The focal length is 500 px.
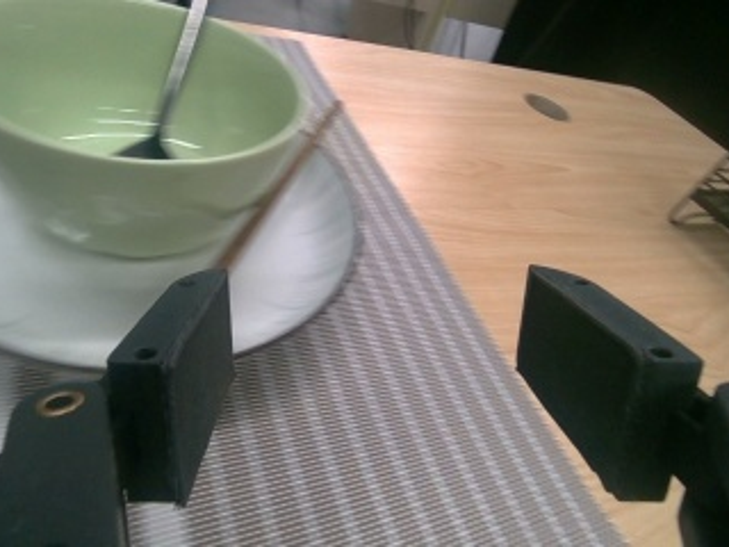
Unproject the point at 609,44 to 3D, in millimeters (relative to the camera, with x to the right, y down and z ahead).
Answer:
(717, -674, 1502)

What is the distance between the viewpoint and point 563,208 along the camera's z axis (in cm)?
36.5

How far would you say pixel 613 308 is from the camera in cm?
8.5

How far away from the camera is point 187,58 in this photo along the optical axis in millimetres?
206

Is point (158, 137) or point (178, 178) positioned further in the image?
point (158, 137)

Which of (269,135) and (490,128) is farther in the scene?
(490,128)

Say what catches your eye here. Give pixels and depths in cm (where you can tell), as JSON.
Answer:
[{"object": "striped grey placemat", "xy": [356, 456], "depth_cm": 17.7}, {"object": "brown chopstick", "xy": [281, 188]}, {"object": "pale green bowl", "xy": [117, 126], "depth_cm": 21.3}, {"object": "small dark disc", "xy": [545, 105], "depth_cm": 50.7}, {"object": "spoon", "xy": [181, 69], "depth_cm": 20.5}]

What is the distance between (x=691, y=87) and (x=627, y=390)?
162.2 cm

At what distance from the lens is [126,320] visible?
0.17m

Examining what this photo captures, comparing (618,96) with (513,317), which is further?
(618,96)

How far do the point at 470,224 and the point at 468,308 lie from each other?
0.07 metres

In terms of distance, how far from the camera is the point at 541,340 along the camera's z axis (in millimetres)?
98

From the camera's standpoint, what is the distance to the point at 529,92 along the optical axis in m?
0.52

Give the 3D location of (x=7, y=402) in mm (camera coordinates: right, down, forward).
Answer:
(-113, 41, 147)

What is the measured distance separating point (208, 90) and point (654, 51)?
1.61 m

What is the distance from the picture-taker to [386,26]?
1.89m

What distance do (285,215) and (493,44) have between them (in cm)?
186.0

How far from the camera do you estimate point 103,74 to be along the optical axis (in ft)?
0.67
